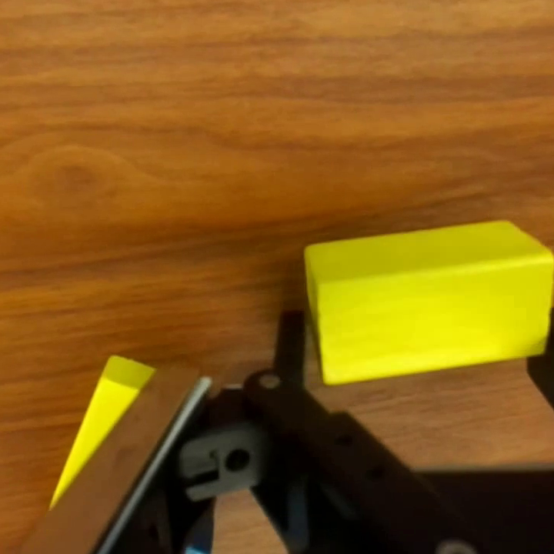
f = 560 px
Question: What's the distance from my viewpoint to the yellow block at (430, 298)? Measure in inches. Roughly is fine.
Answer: about 5 inches

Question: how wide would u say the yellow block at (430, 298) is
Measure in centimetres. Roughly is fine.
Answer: about 4 centimetres

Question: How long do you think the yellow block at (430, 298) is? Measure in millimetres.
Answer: about 59 millimetres

